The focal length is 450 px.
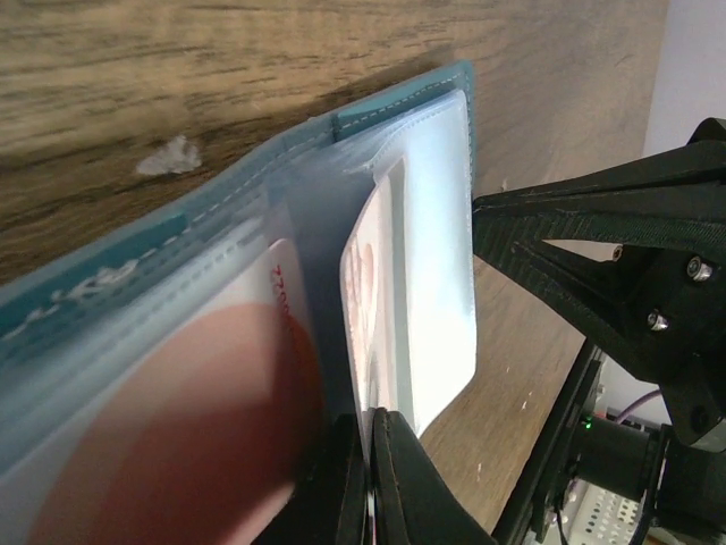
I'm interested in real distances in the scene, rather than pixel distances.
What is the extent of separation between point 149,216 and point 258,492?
0.192ft

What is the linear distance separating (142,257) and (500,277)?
0.161 meters

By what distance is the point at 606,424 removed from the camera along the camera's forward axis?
41.6 cm

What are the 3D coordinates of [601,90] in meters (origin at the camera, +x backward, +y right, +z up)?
(-0.285, 0.152, 0.120)

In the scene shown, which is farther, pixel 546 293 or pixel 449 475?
pixel 449 475

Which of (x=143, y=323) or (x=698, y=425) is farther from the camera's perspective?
(x=698, y=425)

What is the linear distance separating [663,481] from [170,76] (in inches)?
17.78

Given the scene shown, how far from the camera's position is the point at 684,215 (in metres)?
0.114

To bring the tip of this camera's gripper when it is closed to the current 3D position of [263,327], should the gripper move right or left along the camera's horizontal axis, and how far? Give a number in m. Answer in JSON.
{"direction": "left", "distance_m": 0.020}

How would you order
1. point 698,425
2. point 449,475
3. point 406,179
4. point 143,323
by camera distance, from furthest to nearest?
point 449,475 → point 698,425 → point 406,179 → point 143,323

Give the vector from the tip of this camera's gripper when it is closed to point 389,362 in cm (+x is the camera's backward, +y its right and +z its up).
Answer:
(-1.9, 0.5, 1.3)

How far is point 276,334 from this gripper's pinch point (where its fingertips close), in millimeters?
31

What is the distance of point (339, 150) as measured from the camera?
89mm

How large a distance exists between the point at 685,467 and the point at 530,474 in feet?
0.423

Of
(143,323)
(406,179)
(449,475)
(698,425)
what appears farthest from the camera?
(449,475)

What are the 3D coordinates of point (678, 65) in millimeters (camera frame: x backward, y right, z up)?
(-510, 361, 245)

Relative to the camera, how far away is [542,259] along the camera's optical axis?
0.144 m

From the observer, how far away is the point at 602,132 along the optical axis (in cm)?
31.0

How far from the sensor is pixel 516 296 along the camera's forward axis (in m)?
0.221

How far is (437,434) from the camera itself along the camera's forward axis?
17.1 centimetres

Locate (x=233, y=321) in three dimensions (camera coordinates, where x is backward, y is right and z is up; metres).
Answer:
(-0.077, -0.023, -0.008)

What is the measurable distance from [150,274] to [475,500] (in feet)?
0.742

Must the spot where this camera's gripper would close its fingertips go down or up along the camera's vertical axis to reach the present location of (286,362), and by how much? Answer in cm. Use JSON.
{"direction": "up", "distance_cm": 1.7}

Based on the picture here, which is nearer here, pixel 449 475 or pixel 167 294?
pixel 167 294

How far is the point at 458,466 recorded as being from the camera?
0.201 m

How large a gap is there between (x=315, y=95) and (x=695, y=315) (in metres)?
0.122

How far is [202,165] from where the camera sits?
70 mm
